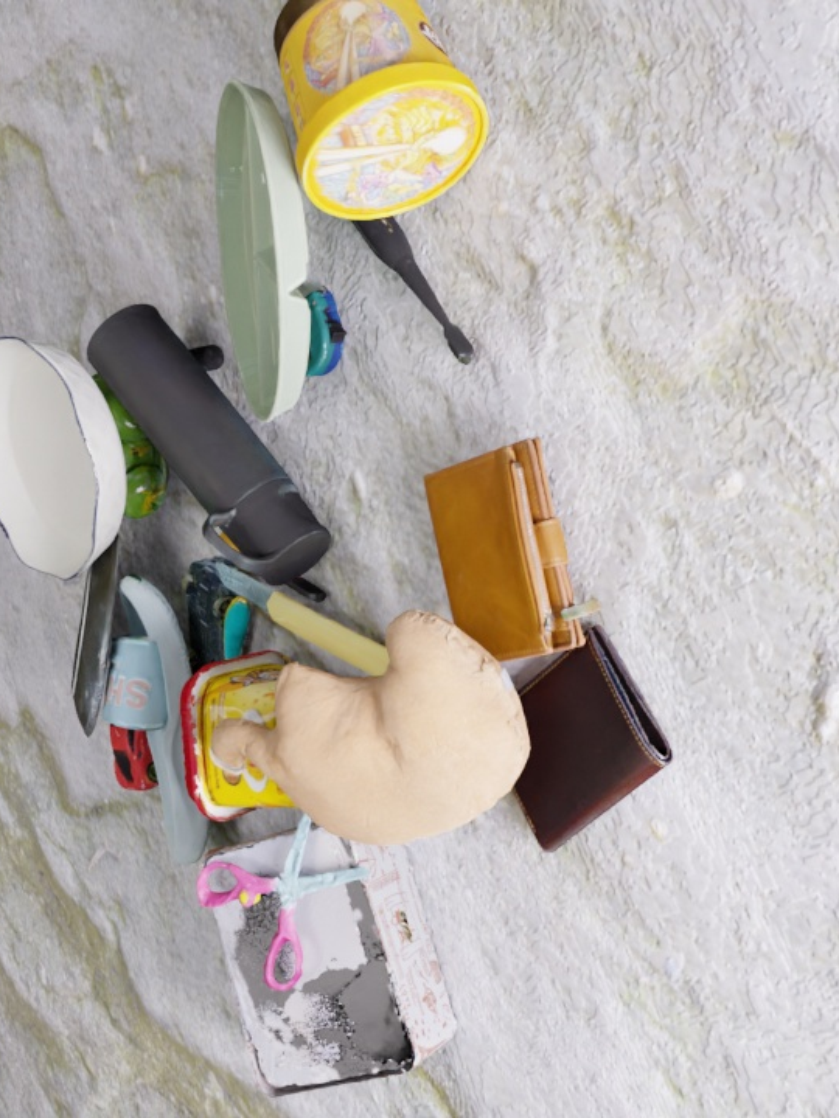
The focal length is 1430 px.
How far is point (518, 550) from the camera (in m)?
0.87
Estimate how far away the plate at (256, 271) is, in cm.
97.5
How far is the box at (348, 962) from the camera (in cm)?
105.1
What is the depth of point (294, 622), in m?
1.02
